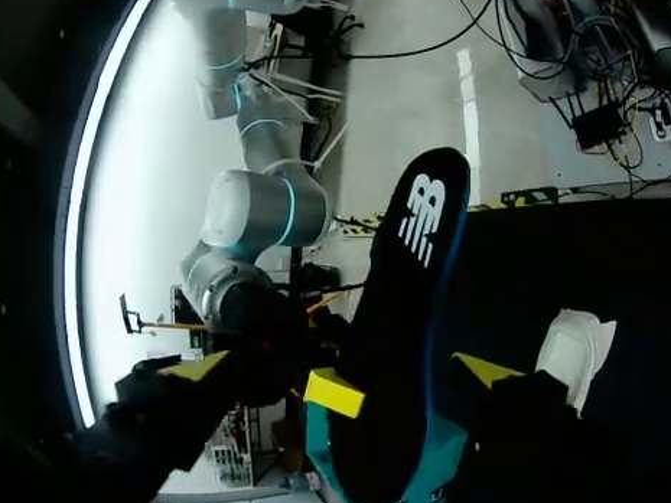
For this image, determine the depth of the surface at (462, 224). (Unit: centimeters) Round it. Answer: 16 cm
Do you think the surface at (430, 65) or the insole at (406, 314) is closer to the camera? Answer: the insole at (406, 314)
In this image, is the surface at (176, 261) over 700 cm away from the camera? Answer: no
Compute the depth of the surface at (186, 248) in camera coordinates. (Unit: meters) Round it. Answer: 2.79 m
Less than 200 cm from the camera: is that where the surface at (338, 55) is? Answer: no
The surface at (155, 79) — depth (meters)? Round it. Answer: 2.50 m
